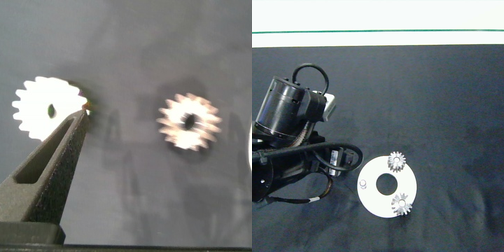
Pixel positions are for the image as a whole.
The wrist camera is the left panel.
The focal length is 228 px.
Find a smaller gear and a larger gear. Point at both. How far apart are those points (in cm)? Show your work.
Smaller gear: pixel (189, 120), depth ~ 18.2 cm
Larger gear: pixel (46, 105), depth ~ 17.4 cm
Gap in the image plane ~ 11.2 cm
Depth gap = 18.2 - 17.4 = 0.8 cm
Straight-line distance = sqrt(gap in the image plane**2 + depth gap**2) = sqrt(11.2**2 + 0.8**2) = 11.2 cm
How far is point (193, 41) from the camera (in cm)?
18.8
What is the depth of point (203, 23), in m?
0.186
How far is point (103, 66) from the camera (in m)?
0.195
